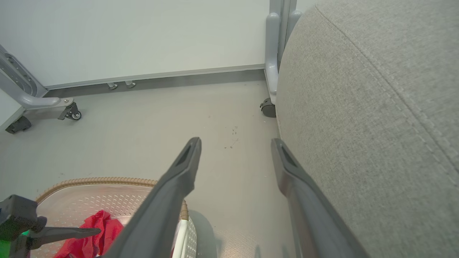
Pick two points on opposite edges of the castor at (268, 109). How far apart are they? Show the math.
True size ≈ 5.9 cm
Opposite edges: (263, 101), (274, 117)
Apparent size = √((274 − 263)² + (117 − 101)²) = 19 px
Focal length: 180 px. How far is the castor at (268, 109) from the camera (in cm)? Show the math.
Depth = focal length × true size ÷ apparent size = 180 × 5.9 ÷ 19 = 55.9 cm
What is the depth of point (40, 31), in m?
0.55
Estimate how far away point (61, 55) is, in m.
0.61
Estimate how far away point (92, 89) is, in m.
0.79
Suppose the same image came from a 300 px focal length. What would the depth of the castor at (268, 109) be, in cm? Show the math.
Depth = focal length × true size ÷ apparent size = 300 × 5.9 ÷ 19 = 93.2 cm
